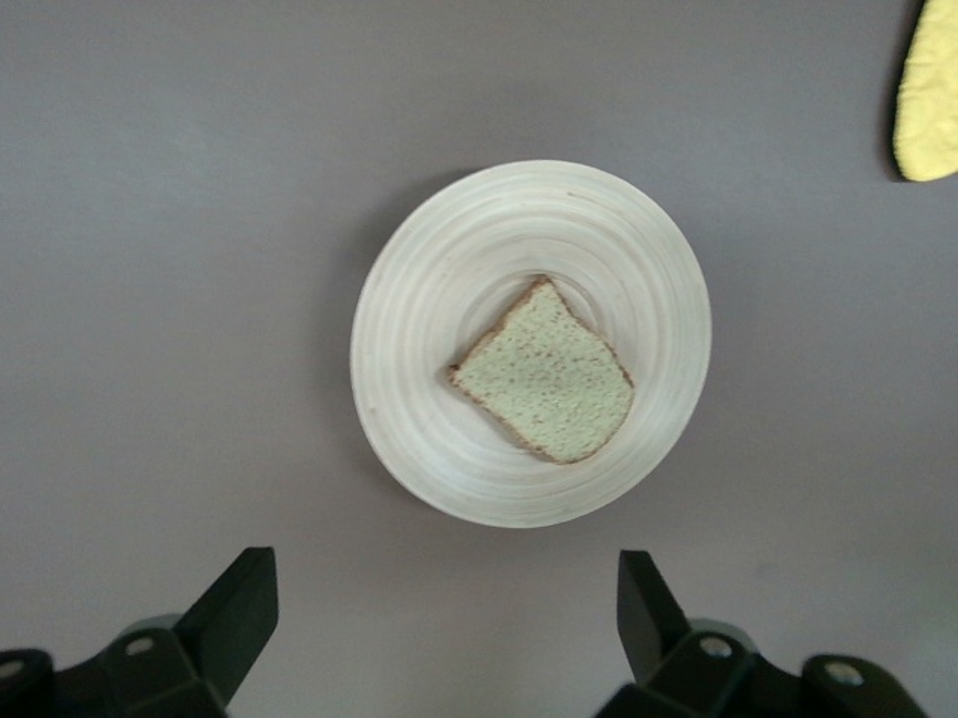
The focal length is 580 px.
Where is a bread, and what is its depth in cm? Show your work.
Location: (541, 370)
Edge pixels: (495, 325), (610, 438)
Size in the image = sqrt((610 - 495)^2 + (438 - 325)^2) = 161 px
Physical size: about 14.3 cm
Depth = focal length * physical size / size in the image = 580 * 14.3 / 161 = 51.5 cm
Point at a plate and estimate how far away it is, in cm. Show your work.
Location: (514, 223)
Edge pixels: (530, 162), (530, 527)
Size in the image = 527 - 162 = 365 px
Physical size: about 30.3 cm
Depth = focal length * physical size / size in the image = 580 * 30.3 / 365 = 48.1 cm
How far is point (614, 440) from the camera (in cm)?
51.9
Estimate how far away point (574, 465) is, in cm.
52.0
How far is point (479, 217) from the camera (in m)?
0.443
